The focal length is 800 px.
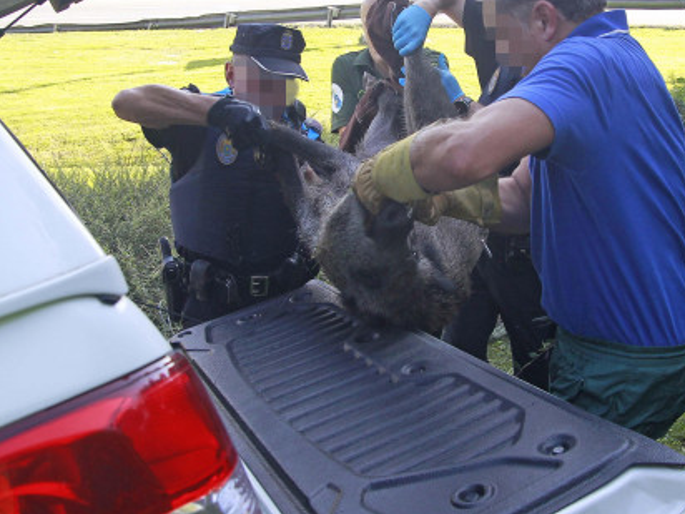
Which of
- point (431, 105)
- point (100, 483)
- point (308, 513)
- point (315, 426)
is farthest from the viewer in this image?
point (431, 105)

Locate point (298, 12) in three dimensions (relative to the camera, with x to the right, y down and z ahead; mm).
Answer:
(-1124, -6320, 20607)

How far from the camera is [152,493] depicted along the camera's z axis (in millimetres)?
1158

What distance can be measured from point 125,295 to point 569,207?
1352 mm

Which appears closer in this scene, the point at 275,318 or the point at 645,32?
the point at 275,318

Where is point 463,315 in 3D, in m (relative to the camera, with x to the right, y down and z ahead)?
(0.55, 0.27, 3.63)

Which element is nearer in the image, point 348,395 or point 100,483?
point 100,483

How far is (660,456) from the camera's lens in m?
1.73

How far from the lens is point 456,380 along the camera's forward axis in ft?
7.47

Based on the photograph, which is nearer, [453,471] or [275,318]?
[453,471]

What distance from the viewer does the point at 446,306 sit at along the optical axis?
290 cm

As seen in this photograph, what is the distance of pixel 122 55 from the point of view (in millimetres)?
16646

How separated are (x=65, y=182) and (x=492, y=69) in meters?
3.99

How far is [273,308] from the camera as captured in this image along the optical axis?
3127 millimetres

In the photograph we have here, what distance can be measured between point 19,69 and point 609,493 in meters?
15.8

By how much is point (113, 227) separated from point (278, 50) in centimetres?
252

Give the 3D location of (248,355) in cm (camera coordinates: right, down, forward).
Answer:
(-30, 32, 269)

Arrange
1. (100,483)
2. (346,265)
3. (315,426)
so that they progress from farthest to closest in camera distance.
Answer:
(346,265), (315,426), (100,483)

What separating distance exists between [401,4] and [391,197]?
1.41 m

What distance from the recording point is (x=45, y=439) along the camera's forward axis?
3.59ft

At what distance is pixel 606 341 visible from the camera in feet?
7.52

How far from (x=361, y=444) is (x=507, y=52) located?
1.28 metres

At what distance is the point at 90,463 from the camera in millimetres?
1112
